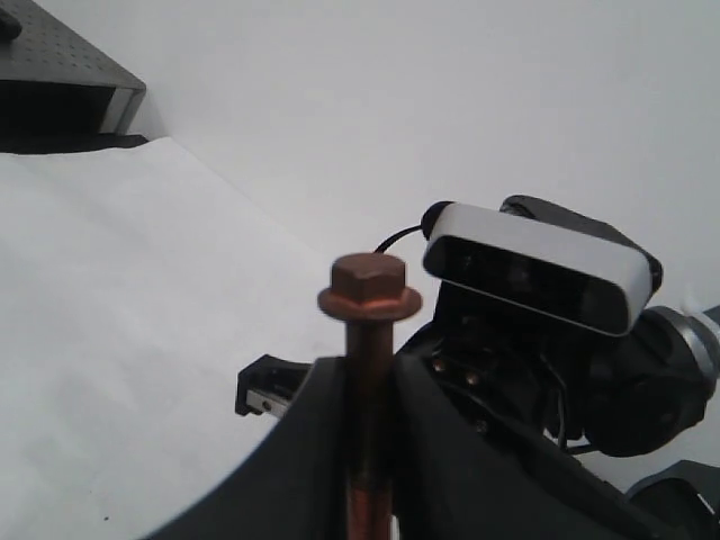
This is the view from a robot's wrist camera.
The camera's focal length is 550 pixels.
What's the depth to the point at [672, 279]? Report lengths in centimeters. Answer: 69.8
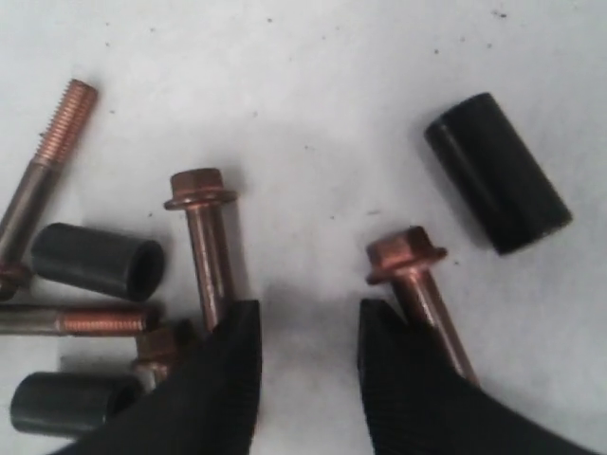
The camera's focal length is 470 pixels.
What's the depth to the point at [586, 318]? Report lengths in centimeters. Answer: 11.0
